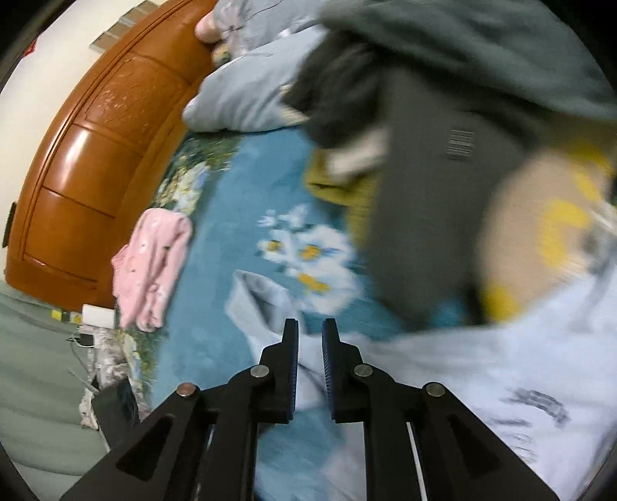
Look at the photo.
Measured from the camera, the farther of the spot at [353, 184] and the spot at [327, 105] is the spot at [353, 184].
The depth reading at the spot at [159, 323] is 446 millimetres.
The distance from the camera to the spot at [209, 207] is 464 millimetres.
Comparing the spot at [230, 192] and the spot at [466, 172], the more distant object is the spot at [230, 192].
